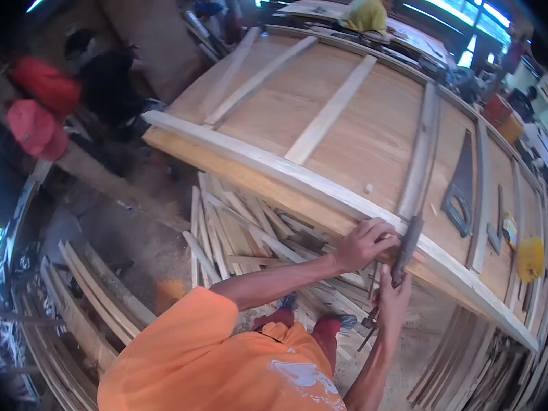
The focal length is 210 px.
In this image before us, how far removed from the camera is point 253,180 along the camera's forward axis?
523mm

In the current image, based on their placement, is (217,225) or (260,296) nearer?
(260,296)

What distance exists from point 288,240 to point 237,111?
103.2 cm

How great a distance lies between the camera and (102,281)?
1127 millimetres

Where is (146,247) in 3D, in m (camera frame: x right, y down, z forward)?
(-1.179, 0.367, 1.662)

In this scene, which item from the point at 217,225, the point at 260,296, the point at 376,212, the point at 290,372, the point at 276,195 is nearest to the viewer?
the point at 290,372

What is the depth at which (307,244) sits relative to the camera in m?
1.404

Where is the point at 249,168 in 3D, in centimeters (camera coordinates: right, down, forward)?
(-6.1, -9.5, 53.1)

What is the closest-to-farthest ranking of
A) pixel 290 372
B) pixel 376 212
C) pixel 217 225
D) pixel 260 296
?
1. pixel 290 372
2. pixel 260 296
3. pixel 376 212
4. pixel 217 225

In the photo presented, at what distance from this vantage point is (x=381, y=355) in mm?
283

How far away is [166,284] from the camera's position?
149.6 centimetres

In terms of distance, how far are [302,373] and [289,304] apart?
111.6 cm

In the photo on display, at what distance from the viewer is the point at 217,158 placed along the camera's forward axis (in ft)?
1.812

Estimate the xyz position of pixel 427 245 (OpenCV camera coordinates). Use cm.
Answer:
(35.6, 8.7, 38.8)

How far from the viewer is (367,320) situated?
35.1 centimetres

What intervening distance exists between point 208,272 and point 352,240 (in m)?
1.238

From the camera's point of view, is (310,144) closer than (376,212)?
No

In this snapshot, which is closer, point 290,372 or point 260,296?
point 290,372

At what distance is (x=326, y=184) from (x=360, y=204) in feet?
0.285

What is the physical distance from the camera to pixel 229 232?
1.400 meters

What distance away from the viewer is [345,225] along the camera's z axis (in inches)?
18.31

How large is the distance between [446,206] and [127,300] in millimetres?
1736

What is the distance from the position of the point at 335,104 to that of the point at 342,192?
298 millimetres
